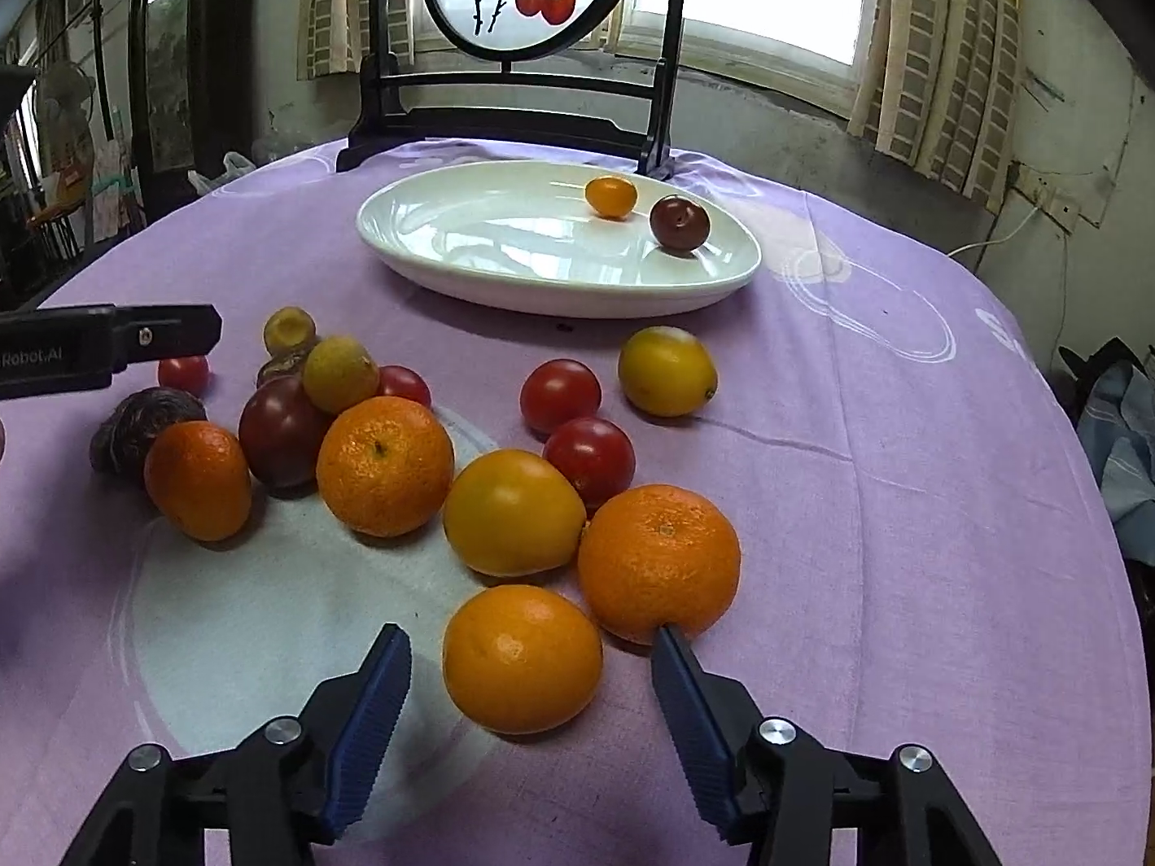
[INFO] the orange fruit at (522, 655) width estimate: 0.04 metres
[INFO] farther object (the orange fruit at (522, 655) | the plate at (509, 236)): the plate
